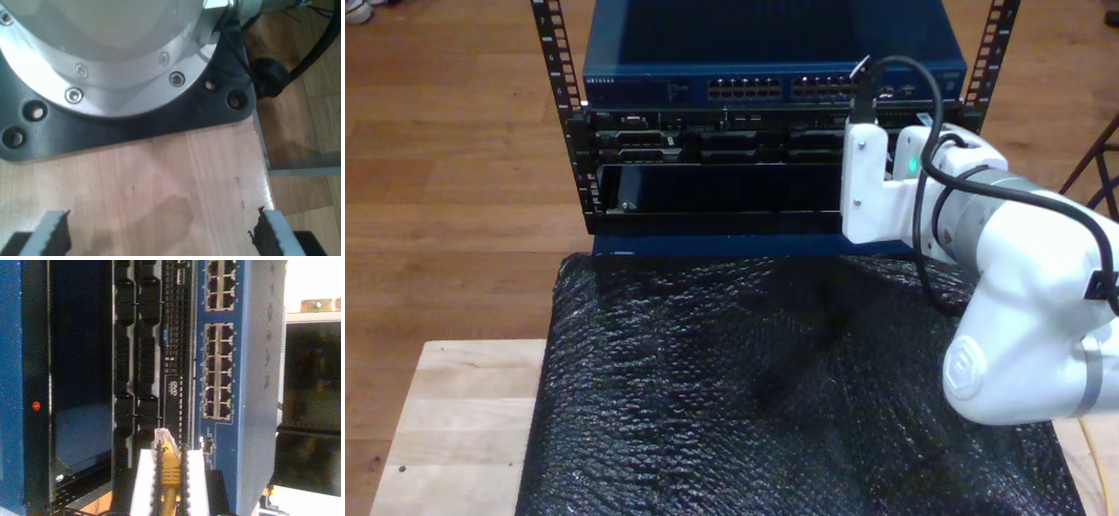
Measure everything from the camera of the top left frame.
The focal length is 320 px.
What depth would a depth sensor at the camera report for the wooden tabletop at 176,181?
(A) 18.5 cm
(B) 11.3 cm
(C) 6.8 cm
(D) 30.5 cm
(A)
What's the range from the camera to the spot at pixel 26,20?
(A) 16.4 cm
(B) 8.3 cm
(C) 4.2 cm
(B)
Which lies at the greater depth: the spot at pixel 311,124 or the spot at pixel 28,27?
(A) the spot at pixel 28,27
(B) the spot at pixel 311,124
(B)
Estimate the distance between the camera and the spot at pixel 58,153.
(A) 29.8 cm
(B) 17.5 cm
(B)
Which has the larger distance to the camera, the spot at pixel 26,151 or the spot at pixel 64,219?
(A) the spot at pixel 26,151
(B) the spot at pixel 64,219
(A)
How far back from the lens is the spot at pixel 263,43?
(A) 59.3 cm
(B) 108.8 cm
(B)
